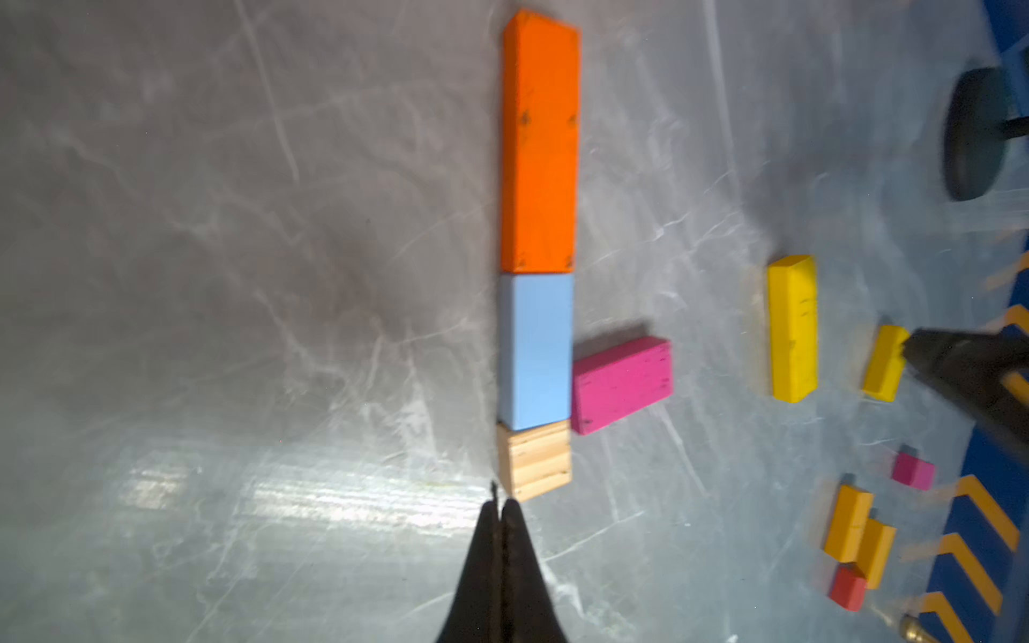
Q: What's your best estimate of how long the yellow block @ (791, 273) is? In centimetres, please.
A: 9
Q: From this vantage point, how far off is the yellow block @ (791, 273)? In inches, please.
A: 9
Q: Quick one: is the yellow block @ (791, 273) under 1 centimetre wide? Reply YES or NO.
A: NO.
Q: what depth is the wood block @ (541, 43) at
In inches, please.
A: 5
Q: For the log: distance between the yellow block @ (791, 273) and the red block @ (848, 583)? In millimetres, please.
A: 319
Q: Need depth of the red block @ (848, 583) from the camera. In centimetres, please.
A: 34
